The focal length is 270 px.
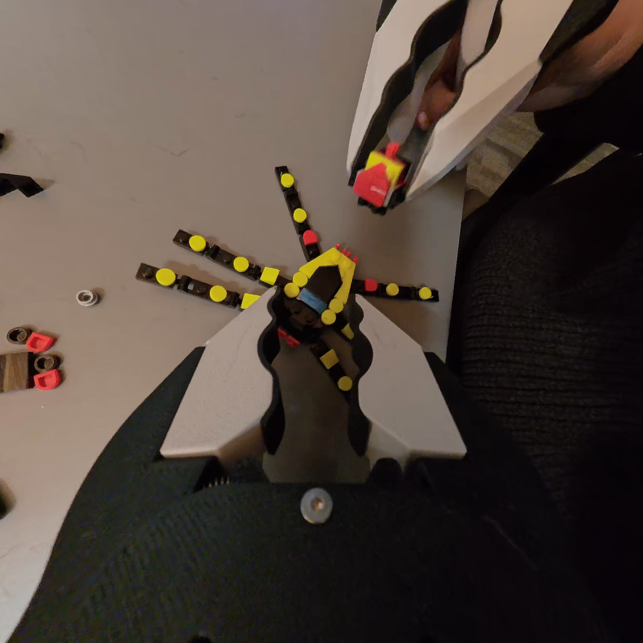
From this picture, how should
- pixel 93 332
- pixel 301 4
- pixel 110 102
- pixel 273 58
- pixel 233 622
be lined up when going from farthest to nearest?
pixel 301 4
pixel 273 58
pixel 110 102
pixel 93 332
pixel 233 622

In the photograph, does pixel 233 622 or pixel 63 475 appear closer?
pixel 233 622

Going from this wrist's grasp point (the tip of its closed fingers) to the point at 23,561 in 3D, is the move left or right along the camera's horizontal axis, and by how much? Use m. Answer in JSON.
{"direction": "left", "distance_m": 0.116}

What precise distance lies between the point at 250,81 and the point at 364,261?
149 millimetres

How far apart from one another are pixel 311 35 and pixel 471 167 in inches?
56.48

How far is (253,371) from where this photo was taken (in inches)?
3.34

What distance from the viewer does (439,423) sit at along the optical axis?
6.9cm

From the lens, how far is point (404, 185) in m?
0.125

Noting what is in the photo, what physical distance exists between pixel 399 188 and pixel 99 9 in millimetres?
223

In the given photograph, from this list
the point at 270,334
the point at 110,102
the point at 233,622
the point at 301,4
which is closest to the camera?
the point at 233,622

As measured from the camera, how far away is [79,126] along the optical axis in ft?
0.489

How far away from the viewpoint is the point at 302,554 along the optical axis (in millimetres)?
44

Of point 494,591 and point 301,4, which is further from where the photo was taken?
point 301,4

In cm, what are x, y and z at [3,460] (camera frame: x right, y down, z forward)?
(-13.0, 5.7, 11.0)

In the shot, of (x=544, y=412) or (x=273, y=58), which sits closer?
(x=544, y=412)

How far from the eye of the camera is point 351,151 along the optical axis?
5.01 inches

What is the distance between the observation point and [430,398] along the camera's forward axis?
0.076 metres

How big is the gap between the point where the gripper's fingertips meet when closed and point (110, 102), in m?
0.167

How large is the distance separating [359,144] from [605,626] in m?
0.154

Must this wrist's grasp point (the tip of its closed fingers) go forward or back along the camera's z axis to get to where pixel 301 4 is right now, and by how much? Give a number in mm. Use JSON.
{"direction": "forward", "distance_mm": 66}

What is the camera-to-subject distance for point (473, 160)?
1.337 meters

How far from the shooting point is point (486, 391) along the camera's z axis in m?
0.150

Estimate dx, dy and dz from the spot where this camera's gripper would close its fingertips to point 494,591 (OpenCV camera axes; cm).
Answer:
(2.6, 5.5, -11.2)

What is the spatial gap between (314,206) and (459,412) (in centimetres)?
15.3

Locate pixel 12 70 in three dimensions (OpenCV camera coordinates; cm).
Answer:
(-16.6, -13.5, 14.5)

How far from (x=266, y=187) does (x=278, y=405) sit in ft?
0.486

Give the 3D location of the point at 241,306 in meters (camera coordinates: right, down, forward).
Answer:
(-0.042, -0.008, 0.142)
